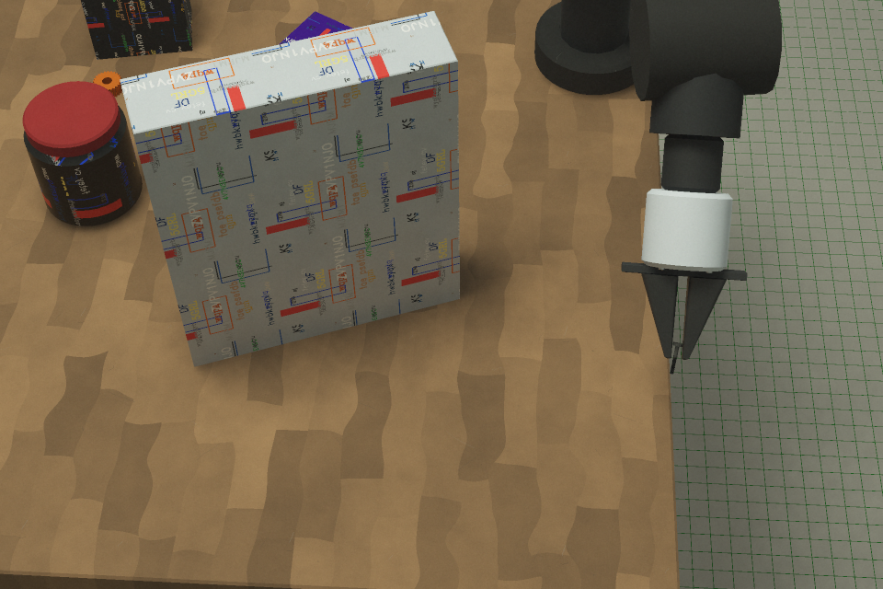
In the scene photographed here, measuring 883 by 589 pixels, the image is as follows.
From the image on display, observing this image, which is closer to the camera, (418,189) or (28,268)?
(418,189)

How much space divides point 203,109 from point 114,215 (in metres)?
0.321

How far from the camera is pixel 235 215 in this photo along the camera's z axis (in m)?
1.041

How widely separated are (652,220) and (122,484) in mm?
451

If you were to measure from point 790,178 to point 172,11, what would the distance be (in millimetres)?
1369

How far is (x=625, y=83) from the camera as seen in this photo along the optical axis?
134.7 centimetres

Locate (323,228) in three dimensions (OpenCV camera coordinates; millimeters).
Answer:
(-90, -50, 1081)

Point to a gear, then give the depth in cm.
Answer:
[109, 82], 136.8 cm

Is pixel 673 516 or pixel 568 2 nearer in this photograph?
pixel 673 516

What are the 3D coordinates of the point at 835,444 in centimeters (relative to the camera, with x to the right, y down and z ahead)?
(58.2, 22.1, 209.4)

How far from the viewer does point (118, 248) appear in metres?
1.243

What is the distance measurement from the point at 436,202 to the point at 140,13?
43.2cm

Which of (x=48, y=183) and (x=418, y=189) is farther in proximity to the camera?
(x=48, y=183)

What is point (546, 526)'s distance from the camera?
41.97 inches

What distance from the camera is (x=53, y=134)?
118.7 centimetres

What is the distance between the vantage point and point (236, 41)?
1408 mm

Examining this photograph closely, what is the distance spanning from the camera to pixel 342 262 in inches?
44.04

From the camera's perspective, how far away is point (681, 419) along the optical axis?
83.68 inches
